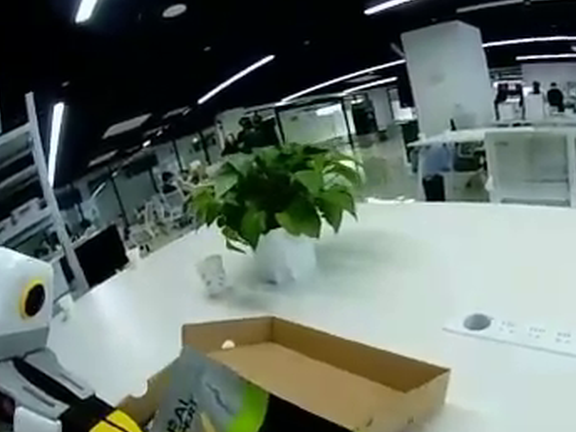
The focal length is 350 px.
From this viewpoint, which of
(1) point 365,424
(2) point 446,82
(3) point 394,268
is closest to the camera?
(1) point 365,424

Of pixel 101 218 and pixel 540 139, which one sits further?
pixel 101 218

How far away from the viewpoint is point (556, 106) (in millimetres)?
4520

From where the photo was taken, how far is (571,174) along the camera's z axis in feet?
4.275

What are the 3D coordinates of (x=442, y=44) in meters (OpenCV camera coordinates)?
(2.175, -2.822, 4.712)

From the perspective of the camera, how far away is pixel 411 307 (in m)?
0.523

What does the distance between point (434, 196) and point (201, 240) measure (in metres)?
2.974

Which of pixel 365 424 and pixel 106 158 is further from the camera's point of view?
pixel 106 158

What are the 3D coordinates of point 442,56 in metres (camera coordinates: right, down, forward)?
(2.191, -2.624, 4.761)

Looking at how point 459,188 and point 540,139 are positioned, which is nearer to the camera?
point 540,139

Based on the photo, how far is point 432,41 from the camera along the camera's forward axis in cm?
479.7

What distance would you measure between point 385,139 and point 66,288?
5.300m

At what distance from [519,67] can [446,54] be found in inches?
73.99

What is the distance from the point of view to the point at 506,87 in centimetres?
516.1

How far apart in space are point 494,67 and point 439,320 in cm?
684.7

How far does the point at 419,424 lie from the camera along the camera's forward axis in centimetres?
29.8

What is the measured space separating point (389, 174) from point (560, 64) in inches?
155.51

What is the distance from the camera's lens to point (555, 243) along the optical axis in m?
0.570

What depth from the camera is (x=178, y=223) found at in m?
5.657

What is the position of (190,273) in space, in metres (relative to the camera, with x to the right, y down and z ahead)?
(-0.325, 0.175, 1.124)

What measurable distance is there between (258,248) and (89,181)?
6586mm

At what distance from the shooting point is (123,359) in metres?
0.685

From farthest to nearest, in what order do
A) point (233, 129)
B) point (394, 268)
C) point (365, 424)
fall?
point (233, 129) > point (394, 268) > point (365, 424)
